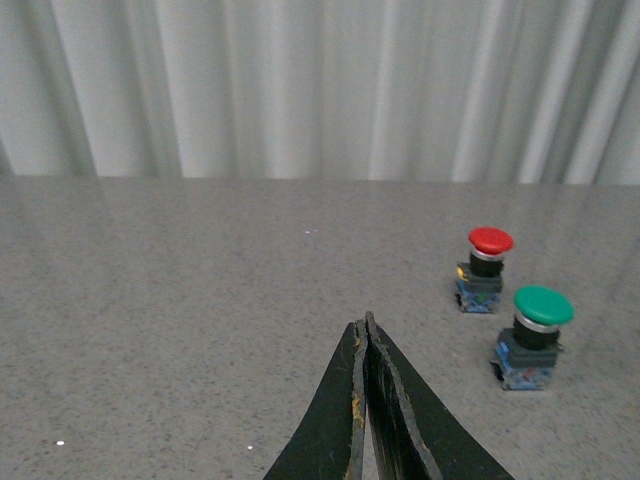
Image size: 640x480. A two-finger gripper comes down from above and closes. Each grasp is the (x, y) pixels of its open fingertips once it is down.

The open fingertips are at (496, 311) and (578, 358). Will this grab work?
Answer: Yes

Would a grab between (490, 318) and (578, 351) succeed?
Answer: Yes

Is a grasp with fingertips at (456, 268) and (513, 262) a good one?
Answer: Yes

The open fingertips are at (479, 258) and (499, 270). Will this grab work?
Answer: No

